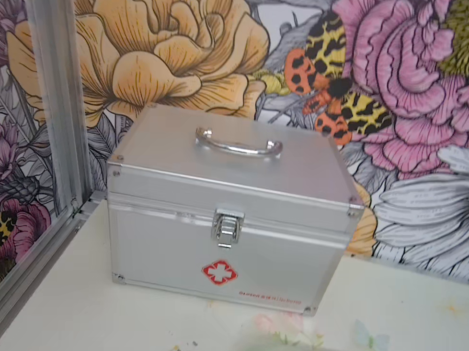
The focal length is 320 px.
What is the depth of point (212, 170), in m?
0.316
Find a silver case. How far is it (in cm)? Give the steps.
Pixel: (177, 181)
Endpoints: (108, 188), (354, 229)
Span in pixels = sqrt((354 - 108)^2 + (229 - 188)^2) = 249 px
Physical span ≈ 24.6 cm
Distance = focal length * physical span / span in pixels = 320 * 24.6 / 249 = 31.6 cm
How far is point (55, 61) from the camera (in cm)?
42.6
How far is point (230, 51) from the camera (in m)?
0.400
